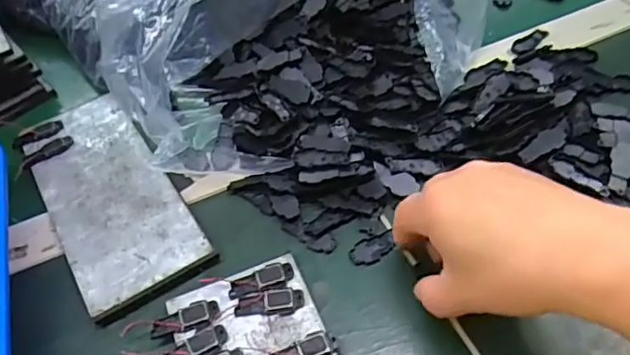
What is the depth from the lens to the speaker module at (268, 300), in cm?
32.4
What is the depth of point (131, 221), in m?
0.389
